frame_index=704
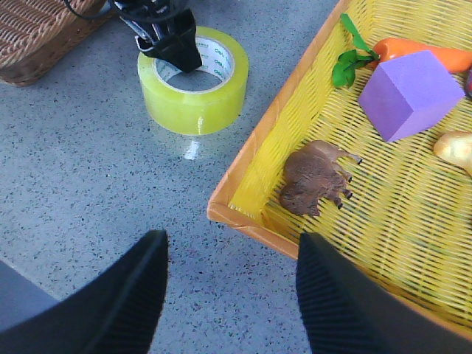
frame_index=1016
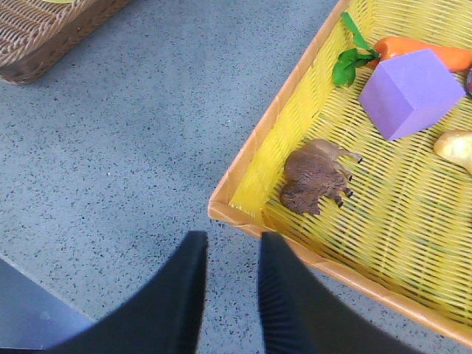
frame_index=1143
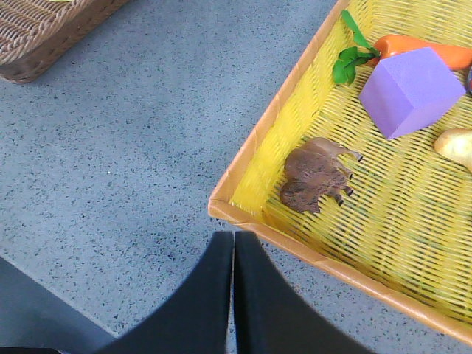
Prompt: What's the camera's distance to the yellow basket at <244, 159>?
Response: about 277 mm

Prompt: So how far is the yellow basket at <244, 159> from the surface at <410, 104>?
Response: about 169 mm

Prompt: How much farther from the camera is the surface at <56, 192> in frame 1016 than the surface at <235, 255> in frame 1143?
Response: 235 mm

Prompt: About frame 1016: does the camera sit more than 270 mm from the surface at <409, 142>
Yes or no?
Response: yes

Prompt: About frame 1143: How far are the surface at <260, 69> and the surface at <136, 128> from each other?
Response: about 159 mm

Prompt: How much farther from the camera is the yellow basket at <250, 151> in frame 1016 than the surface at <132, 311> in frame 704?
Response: 201 mm

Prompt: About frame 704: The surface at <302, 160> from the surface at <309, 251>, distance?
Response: about 224 mm

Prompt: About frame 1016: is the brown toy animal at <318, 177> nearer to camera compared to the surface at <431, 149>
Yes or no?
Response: yes

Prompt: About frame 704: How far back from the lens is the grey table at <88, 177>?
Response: about 341 mm

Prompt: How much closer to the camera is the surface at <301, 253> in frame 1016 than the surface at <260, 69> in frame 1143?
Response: 325 mm

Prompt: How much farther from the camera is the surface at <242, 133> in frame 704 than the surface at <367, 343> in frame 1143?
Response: 98 mm

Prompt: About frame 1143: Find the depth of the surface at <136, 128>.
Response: about 369 mm

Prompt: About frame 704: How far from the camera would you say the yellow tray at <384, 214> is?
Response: about 331 mm

